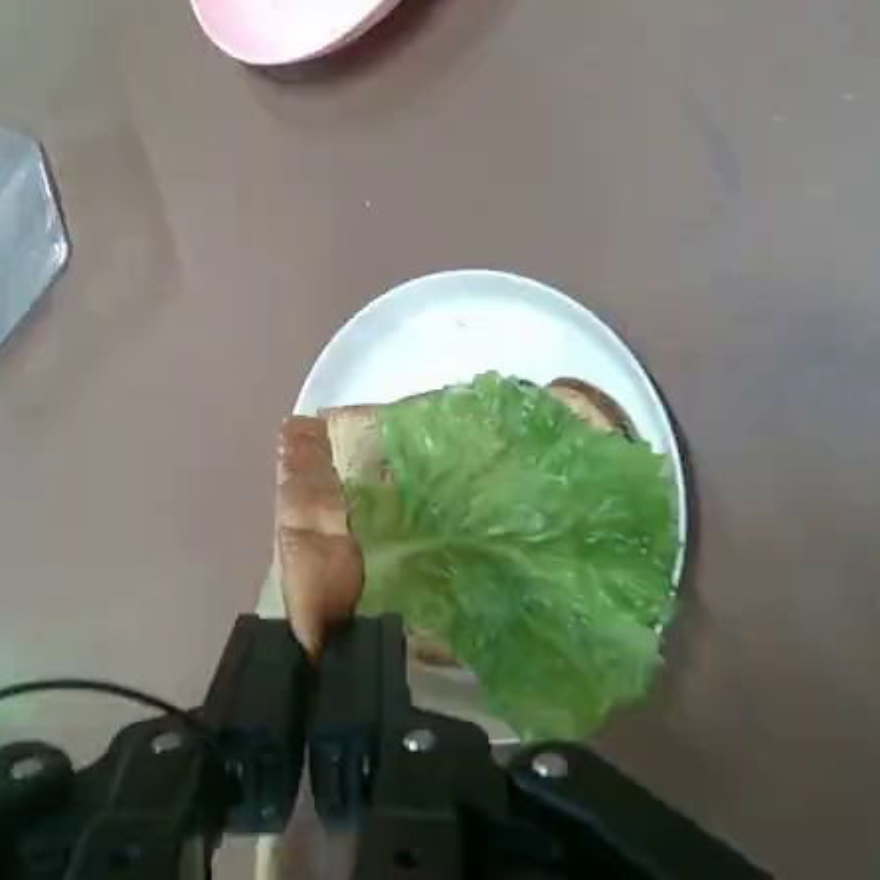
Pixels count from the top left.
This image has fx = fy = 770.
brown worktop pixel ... column 837, row 169
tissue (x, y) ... No tissue in this image.
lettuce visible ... Yes.
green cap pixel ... Green cap not visible.
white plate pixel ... column 471, row 319
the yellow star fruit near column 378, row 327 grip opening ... Not in the image.
